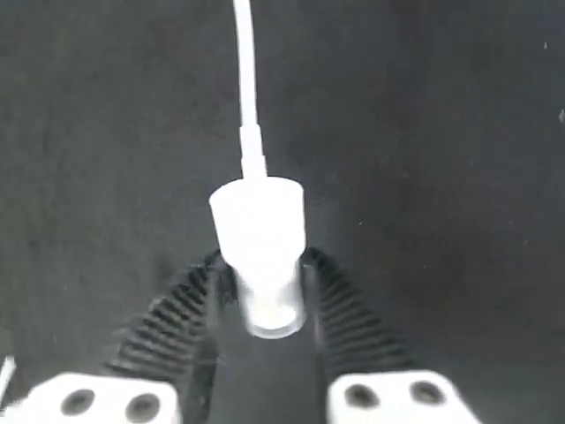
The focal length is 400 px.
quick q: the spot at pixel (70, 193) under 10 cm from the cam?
no
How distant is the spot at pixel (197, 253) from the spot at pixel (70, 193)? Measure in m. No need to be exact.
0.06 m
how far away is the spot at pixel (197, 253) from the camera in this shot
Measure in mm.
171 mm
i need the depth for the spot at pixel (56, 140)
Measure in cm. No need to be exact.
17 cm
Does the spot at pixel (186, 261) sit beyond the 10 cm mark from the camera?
yes
